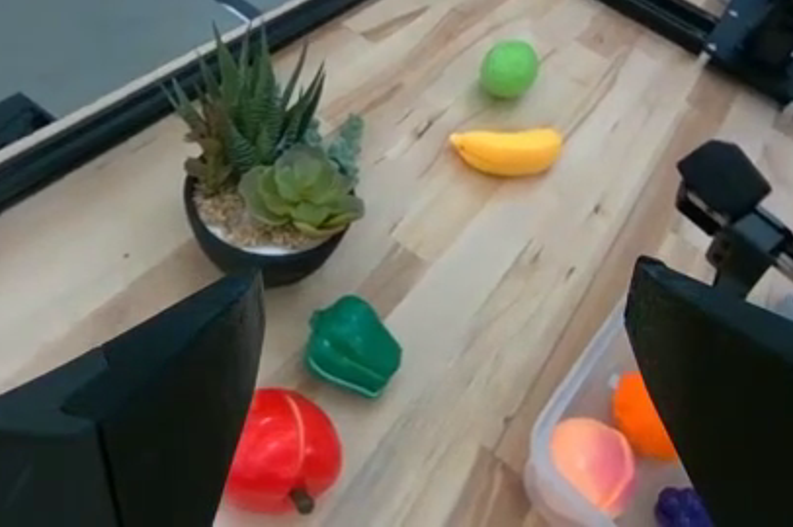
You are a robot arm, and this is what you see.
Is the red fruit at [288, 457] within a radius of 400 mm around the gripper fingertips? yep
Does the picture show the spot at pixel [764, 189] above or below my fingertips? above
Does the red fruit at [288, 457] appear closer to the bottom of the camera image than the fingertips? yep
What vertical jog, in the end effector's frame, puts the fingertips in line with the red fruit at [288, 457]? 165 mm down
